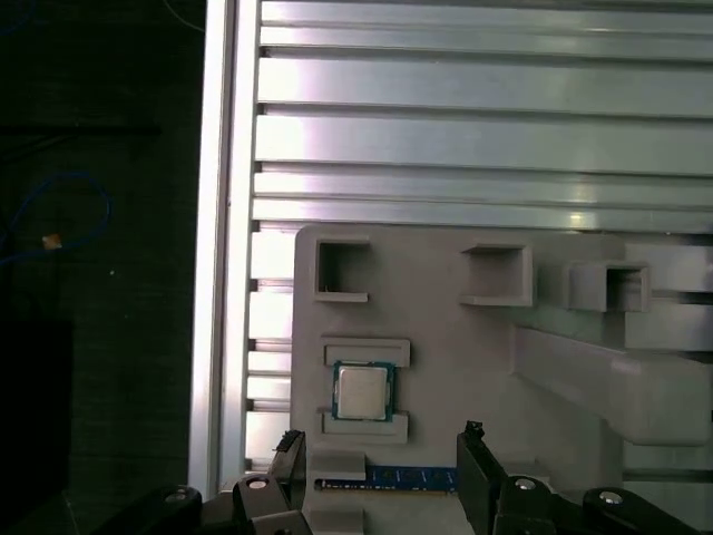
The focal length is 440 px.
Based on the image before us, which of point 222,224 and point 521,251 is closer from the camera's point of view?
point 521,251

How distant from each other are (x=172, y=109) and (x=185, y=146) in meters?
0.106

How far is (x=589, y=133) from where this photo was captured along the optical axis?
0.298 m

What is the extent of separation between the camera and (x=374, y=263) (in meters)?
0.290

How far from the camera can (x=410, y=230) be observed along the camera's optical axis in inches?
11.46

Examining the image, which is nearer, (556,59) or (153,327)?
(556,59)

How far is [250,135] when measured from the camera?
299mm

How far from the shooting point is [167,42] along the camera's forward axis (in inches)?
45.84

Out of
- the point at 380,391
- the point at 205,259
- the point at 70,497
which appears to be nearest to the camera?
the point at 380,391

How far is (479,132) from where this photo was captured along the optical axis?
29.9 centimetres

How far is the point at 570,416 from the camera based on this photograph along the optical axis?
28.7 centimetres

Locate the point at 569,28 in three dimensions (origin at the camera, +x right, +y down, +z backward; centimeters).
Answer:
(14.8, -16.8, -30.0)

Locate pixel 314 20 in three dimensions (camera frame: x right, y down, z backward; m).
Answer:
(-0.028, -0.175, -0.302)

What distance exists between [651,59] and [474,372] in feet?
0.808

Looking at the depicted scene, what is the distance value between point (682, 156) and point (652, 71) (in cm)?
6.2

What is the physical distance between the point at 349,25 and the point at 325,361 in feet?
0.750

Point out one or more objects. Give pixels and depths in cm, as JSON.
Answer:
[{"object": "memory stick", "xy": [383, 479], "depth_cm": 27.0}, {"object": "cpu", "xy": [361, 391], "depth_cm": 27.4}, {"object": "grey moulded tray", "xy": [446, 334], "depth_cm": 28.8}]

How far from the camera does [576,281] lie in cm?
27.5
